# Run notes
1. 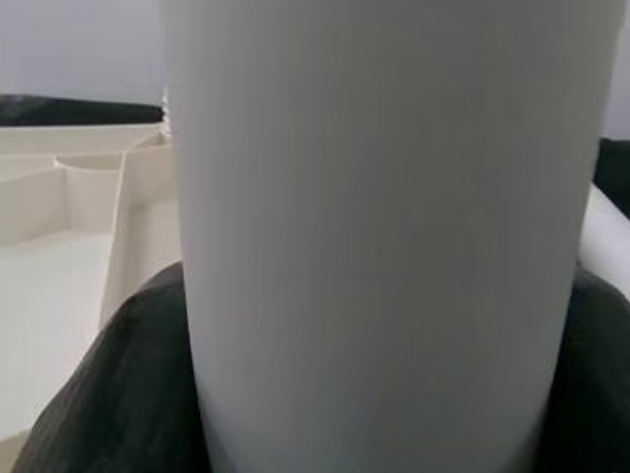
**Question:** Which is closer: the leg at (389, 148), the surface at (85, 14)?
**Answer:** leg at (389, 148)

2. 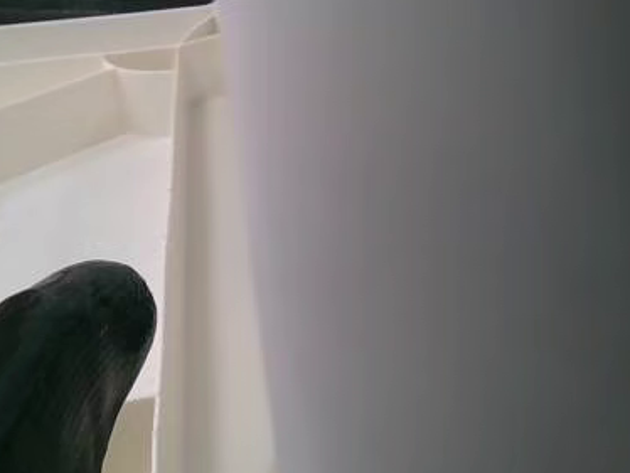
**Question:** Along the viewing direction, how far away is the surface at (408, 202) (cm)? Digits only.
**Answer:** 5.4

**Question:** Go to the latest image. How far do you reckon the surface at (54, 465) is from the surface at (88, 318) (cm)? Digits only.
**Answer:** 1.7

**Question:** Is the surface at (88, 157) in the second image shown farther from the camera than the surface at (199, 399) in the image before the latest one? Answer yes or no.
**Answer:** Yes.

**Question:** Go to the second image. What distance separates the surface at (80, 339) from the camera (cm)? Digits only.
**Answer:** 7.5

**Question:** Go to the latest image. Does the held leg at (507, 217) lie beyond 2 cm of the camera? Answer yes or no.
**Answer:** Yes.

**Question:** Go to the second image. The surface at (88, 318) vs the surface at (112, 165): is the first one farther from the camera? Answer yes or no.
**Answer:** No.

